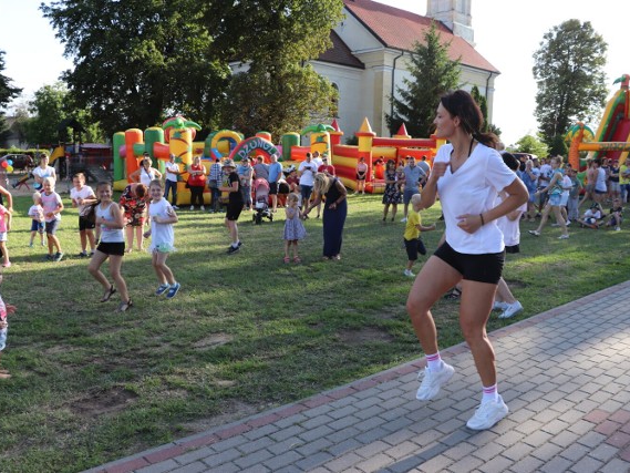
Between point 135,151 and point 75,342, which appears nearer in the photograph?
point 75,342

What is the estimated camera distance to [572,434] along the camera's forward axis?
3.92m

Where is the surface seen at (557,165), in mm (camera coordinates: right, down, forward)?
(6437, -1881, 15341)

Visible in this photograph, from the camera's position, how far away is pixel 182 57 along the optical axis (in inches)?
1502

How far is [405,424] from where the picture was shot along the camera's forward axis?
13.4 ft

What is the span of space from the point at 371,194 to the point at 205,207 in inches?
338

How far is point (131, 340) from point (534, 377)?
12.9 ft

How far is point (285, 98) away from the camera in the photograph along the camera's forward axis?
105 feet

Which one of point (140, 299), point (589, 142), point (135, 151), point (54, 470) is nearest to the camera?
point (54, 470)

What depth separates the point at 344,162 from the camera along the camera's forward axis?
2604 cm

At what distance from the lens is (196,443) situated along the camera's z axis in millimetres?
3772

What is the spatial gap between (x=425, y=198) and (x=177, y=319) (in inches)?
151

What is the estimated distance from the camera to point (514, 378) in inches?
196

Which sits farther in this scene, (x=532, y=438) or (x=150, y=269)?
(x=150, y=269)

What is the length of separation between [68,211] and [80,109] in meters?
25.0

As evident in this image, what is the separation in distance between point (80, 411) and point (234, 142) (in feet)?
59.7

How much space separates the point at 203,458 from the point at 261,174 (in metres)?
14.2

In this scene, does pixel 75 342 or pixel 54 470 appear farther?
pixel 75 342

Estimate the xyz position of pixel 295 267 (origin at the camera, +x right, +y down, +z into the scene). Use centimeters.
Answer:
(-34, 53, 976)

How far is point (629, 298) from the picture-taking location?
7908 millimetres

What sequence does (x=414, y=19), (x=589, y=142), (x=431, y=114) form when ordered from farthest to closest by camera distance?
(x=414, y=19) → (x=431, y=114) → (x=589, y=142)

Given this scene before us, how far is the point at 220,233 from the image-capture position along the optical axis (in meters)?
13.6

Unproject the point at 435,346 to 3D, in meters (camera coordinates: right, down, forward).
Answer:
(0.90, 0.81, 4.29)
